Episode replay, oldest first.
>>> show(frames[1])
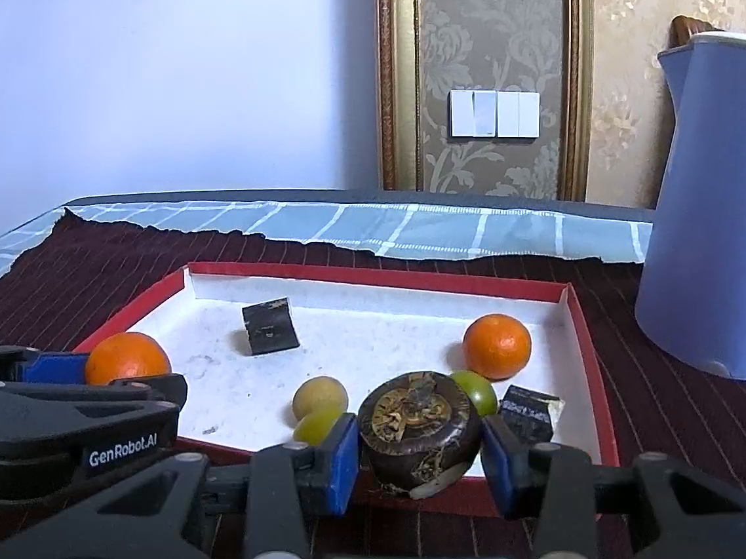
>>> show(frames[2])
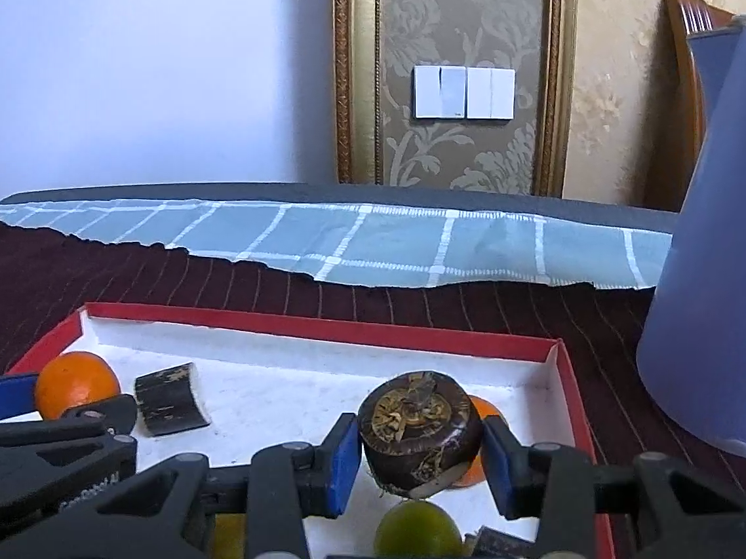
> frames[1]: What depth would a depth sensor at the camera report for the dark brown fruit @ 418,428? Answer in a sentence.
The distance from the camera to the dark brown fruit @ 418,428 is 13.1 centimetres.
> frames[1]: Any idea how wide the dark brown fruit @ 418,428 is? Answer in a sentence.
The breadth of the dark brown fruit @ 418,428 is about 3.2 centimetres.
